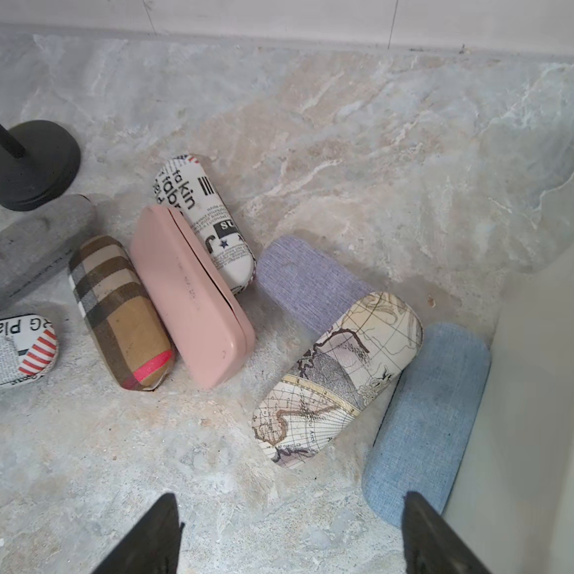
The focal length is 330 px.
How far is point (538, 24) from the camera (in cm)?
38.5
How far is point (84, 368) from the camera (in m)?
0.345
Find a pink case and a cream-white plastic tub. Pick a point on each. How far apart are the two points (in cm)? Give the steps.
Pink case: at (206, 322), depth ≈ 28.4 cm
Cream-white plastic tub: at (561, 475), depth ≈ 12.6 cm
Offset across the image ≈ 17.9 cm
Depth offset = 28.4 - 12.6 = 15.8 cm
Distance = √(offset across the image² + depth offset²) = √(17.9² + 15.8²) = 23.9 cm
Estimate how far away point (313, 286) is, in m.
0.311
